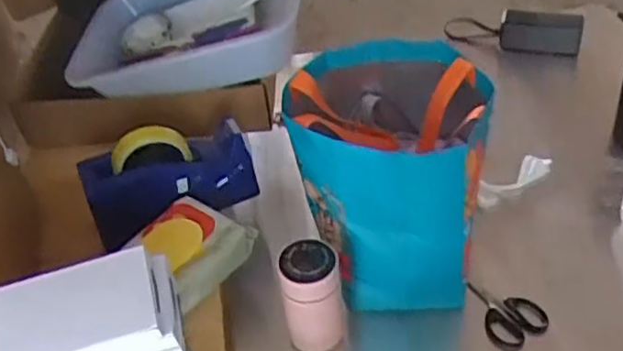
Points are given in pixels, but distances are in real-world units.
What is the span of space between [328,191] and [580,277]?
343 millimetres

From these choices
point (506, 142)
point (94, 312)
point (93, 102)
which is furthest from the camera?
point (506, 142)

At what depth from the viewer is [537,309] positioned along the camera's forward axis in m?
0.78

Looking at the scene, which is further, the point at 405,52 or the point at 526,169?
the point at 526,169

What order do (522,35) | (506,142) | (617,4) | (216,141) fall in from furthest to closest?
(617,4) > (522,35) > (506,142) > (216,141)

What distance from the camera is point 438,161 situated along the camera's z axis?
65.1 centimetres

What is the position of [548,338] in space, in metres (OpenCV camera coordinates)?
(0.284, 0.196, 0.816)

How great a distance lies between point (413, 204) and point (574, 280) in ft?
0.87

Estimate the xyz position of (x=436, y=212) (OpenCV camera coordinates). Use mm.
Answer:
(128, 38, 698)

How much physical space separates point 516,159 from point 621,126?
6.83 inches

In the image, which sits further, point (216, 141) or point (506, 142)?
point (506, 142)

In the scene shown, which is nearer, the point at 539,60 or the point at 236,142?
the point at 236,142

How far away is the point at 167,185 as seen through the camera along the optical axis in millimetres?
830

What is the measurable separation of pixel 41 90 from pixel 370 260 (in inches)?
21.25

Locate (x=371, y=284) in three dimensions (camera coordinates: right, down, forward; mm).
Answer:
(68, 125, 775)

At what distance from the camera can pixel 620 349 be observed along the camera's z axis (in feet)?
2.66

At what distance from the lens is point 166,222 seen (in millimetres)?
770

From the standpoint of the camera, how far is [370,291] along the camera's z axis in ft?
2.56

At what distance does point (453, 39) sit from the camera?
4.339ft

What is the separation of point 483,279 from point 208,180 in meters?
0.36

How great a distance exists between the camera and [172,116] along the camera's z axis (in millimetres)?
994

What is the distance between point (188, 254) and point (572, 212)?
1.714ft

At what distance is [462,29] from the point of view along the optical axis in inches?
51.18
